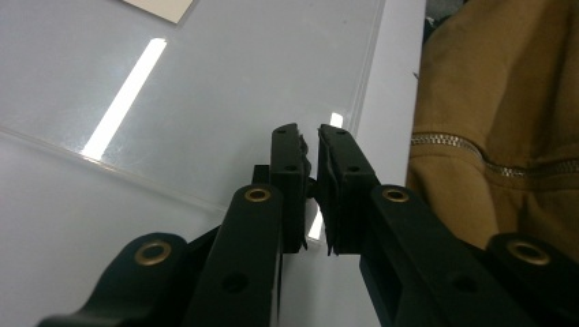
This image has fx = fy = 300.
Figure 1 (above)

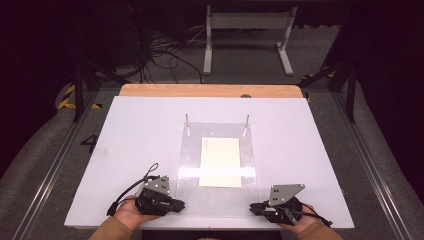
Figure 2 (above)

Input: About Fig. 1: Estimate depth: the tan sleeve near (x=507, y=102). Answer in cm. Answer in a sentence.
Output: It's 20.3cm away.
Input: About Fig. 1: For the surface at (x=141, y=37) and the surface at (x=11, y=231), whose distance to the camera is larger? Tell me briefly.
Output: Probably the surface at (x=141, y=37).
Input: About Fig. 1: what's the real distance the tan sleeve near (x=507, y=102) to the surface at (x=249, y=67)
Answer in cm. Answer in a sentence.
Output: I get 18.3cm.
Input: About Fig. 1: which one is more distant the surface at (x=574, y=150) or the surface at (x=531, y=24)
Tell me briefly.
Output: Farther: the surface at (x=531, y=24)
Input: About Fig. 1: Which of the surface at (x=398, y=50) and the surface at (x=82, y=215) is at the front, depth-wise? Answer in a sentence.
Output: The surface at (x=82, y=215) is nearer the lens.
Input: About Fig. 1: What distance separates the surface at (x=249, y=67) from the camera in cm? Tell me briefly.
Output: Around 13.0cm.
